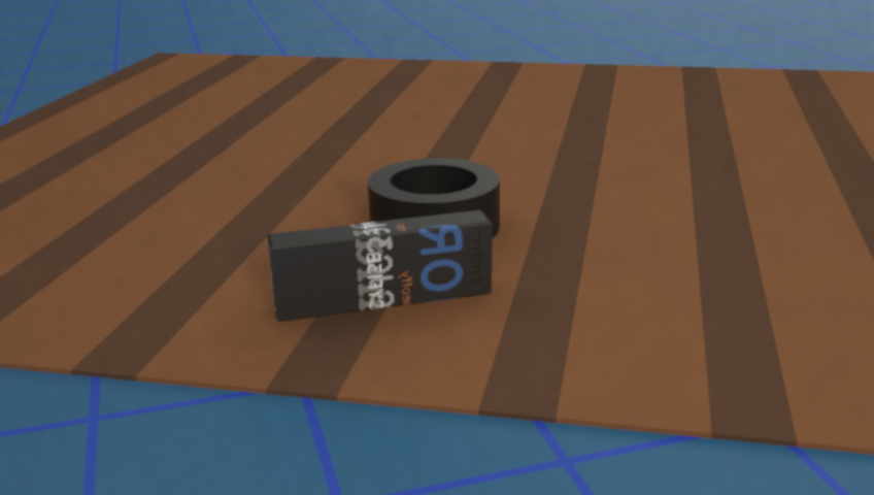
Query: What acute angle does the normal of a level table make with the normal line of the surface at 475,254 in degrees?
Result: 90
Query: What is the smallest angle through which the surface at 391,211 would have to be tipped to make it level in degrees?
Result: 90
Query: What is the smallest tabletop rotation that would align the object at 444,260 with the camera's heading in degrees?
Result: 76
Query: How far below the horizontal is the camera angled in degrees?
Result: 24
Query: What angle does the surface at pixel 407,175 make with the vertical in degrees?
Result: 0
